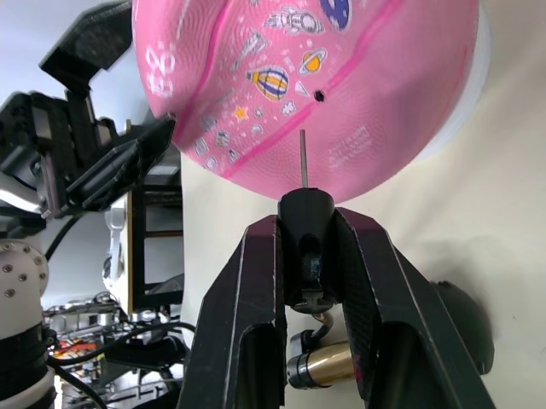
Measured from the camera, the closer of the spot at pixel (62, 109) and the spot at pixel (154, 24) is the spot at pixel (154, 24).
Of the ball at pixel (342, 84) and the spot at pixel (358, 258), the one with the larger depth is the ball at pixel (342, 84).
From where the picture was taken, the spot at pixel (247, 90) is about 17.8 cm away.
